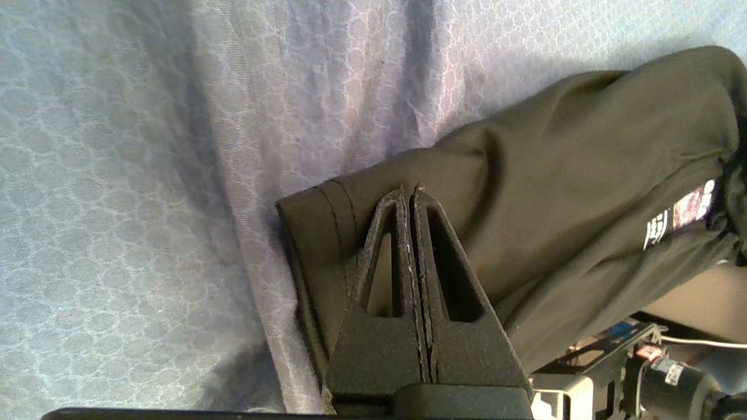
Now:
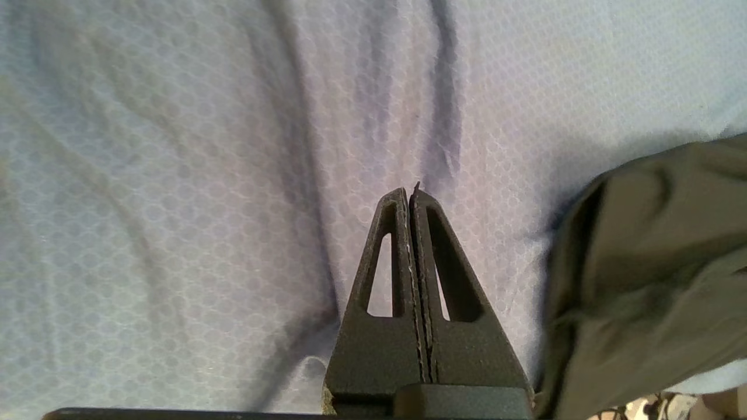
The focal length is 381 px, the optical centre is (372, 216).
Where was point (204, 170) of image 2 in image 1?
[31, 176]
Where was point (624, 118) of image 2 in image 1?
[613, 53]
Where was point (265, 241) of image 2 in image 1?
[167, 270]
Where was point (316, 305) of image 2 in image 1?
[253, 338]
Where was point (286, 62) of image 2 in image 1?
out of view
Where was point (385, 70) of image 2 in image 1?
out of view
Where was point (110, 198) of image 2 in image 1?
out of view
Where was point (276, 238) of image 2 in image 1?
[184, 263]
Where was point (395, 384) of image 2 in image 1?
on the gripper
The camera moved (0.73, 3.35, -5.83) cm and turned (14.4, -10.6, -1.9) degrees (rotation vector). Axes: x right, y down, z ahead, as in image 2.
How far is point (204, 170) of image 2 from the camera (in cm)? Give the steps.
Match in image 1: (31, 176)
Lens distortion: small
With the camera's turn undone = (31, 176) rotated by (-14.4, 10.6, 1.9) degrees = (140, 263)
Parallax in y = 263 − 170 = 93 px
Pixels from centre = 263 − 216 = 47 px
Depth = (focal length × move down − pixels from centre × move ahead) ÷ parallax = (381 × 3.35 − 47 × (-5.83)) ÷ 93 = (1276.35 − (-274.01)) ÷ 93 = 1550.36 ÷ 93 = 16.7 cm
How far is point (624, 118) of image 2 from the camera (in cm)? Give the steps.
Match in image 1: (613, 53)
Lens distortion: small
With the camera's turn undone = (613, 53) rotated by (-14.4, 10.6, 1.9) degrees = (706, 152)
Parallax in x = 706 − 624 = 82 px
Pixels from centre = 706 − 372 = 334 px
Depth = (focal length × move right − pixels from centre × move ahead) ÷ parallax = (381 × 0.73 − 334 × (-5.83)) ÷ 82 = (278.13 − (-1947.22)) ÷ 82 = 2225.35 ÷ 82 = 27.1 cm
